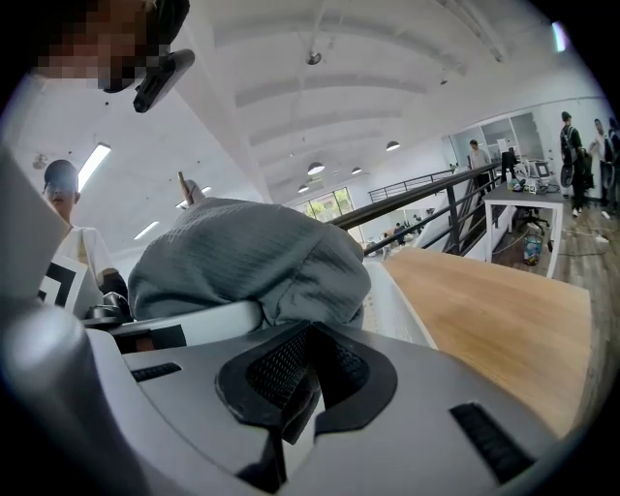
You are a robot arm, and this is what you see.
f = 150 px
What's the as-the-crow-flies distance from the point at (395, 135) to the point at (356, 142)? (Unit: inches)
64 in.
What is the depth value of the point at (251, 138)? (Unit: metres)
3.00 m.
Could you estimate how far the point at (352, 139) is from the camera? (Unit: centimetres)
433 cm.
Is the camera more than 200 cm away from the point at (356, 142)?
Yes.
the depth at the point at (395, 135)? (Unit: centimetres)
426 cm.
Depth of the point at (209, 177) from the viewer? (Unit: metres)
3.68 m.
